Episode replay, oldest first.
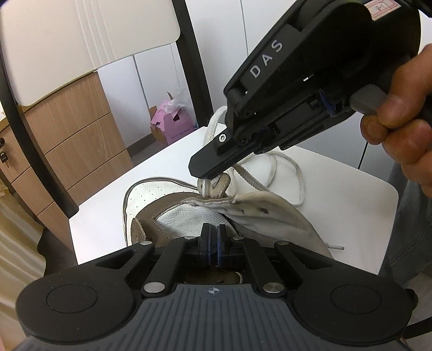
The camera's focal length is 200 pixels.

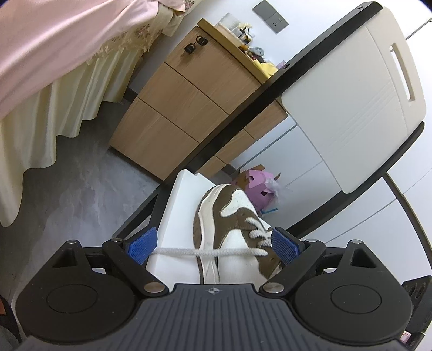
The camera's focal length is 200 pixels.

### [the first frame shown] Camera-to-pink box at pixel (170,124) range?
77.8 centimeters

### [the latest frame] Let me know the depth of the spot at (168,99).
58.0 centimeters

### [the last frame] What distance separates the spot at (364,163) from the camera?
34.8 centimeters

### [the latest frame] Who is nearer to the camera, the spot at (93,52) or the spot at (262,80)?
the spot at (93,52)

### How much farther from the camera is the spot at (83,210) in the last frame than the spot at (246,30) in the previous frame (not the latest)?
10.5 centimeters

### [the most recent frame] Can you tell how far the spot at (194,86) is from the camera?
55.3 centimeters

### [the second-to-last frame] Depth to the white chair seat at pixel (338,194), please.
22.3 centimeters

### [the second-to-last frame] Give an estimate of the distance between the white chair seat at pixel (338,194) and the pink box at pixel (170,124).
69.0 centimeters

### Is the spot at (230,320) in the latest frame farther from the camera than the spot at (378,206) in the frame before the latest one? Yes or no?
no

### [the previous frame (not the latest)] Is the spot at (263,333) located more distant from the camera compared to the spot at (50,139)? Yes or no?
no

